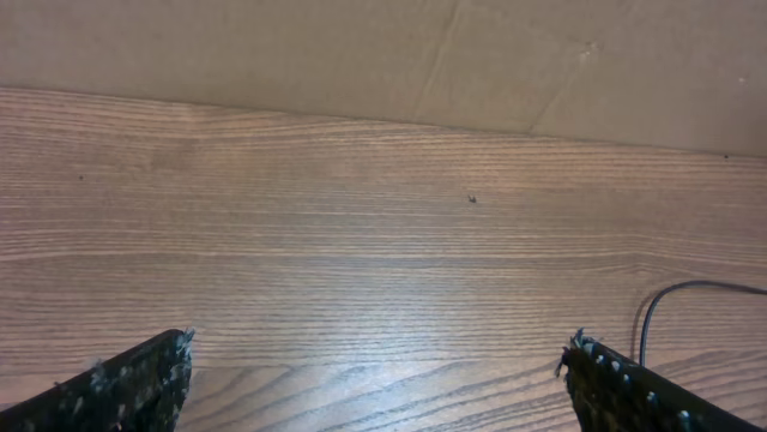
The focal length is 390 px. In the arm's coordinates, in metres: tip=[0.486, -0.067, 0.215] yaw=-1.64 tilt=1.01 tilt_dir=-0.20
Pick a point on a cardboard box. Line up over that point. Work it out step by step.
Cardboard box: pixel (624, 71)
Going straight down, the gripper lands at: (320, 417)
Error right in the picture ≈ 0.276 m
Error up in the picture ≈ 0.317 m
Picture right, in the arm's axes = (cos(yaw), sin(yaw)) = (cos(-1.64), sin(-1.64)) = (-0.069, -0.998)
Picture up, in the arm's axes = (-sin(yaw), cos(yaw)) = (0.998, -0.069)
Move = error right * picture right + error up * picture up = 0.276 * (-0.069, -0.998) + 0.317 * (0.998, -0.069) = (0.297, -0.297) m
Target = tip + move = (0.486, -0.067) + (0.297, -0.297) = (0.783, -0.364) m
Distance to move = sqrt(0.297^2 + (-0.297)^2) = 0.420 m
Lined up already (within 0.02 m)? 0.420 >= 0.02, so no
